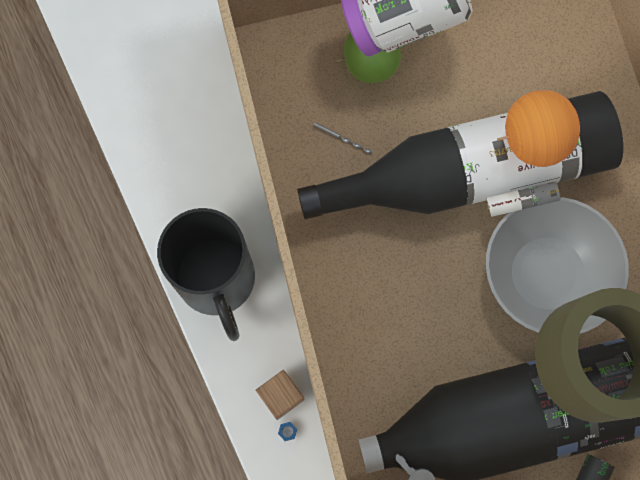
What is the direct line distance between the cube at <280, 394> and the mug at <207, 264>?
14.9 cm.

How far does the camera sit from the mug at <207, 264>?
94.7 cm.

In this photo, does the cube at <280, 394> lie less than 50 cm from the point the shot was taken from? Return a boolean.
False

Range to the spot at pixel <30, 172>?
183.2 cm.

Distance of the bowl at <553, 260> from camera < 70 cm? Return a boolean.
False

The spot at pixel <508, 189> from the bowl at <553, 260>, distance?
8.8 cm.

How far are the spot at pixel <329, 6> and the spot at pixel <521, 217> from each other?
29.7 cm.

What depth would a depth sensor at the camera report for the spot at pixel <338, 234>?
95.4 cm.

